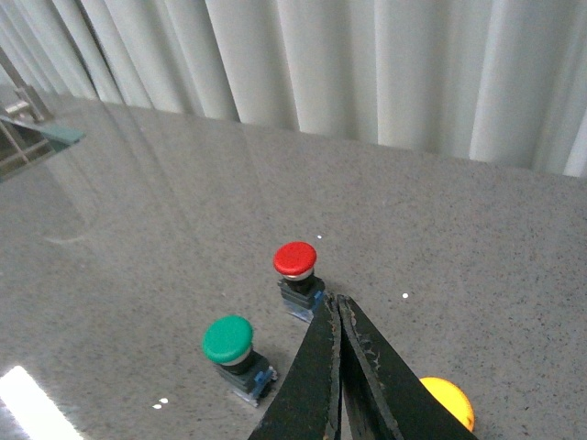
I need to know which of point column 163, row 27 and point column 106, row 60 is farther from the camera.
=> It would be point column 106, row 60.
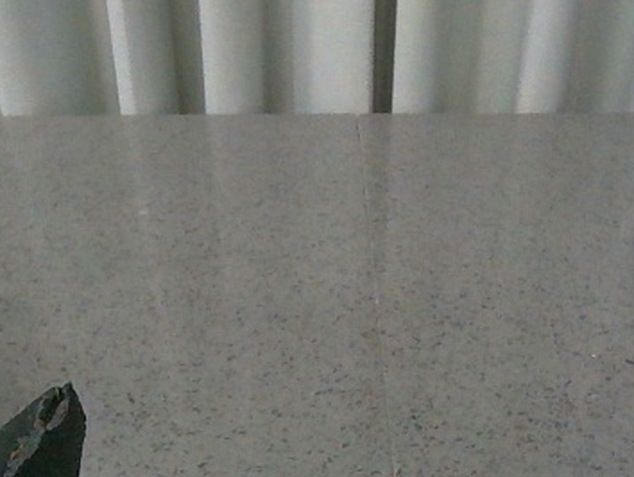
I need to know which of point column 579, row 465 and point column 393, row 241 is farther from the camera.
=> It would be point column 393, row 241.
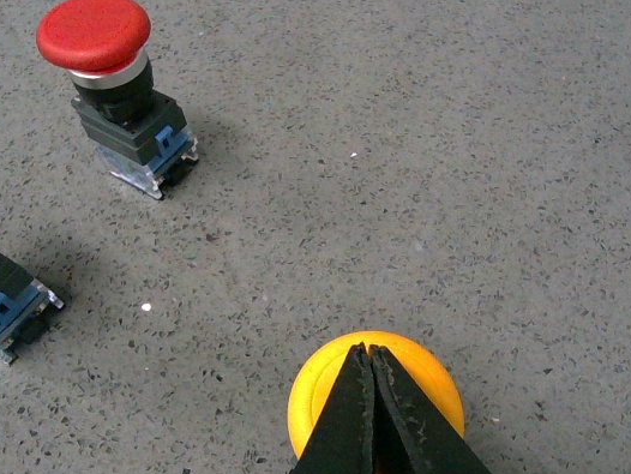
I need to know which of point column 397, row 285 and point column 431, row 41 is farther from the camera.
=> It would be point column 431, row 41.
